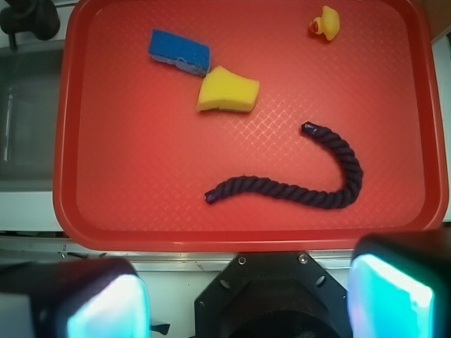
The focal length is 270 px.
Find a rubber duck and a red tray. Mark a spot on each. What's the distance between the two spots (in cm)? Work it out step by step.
Rubber duck: at (326, 23), depth ≈ 28.0 cm
Red tray: at (99, 177), depth ≈ 28.5 cm
Difference across the image ≈ 29.0 cm
Depth difference = 28.5 - 28.0 = 0.5 cm
Total distance = sqrt(difference across the image^2 + depth difference^2) = sqrt(29.0^2 + 0.5^2) = 29.0 cm
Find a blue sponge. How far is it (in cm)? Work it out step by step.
Location: (178, 51)
Edges: (175, 65), (185, 38)
Size in the image = sqrt((185 - 175)^2 + (65 - 38)^2) = 29 px
Real size ≈ 2.9 cm
Depth = focal length * real size / size in the image = 270 * 2.9 / 29 = 27.0 cm
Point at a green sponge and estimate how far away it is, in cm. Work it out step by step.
Location: (227, 92)
Edges: (200, 88), (258, 90)
Size in the image = sqrt((258 - 200)^2 + (90 - 88)^2) = 58 px
Real size ≈ 5.6 cm
Depth = focal length * real size / size in the image = 270 * 5.6 / 58 = 26.1 cm
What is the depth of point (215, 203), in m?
0.281
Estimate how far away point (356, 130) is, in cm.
28.8
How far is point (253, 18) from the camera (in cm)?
30.1
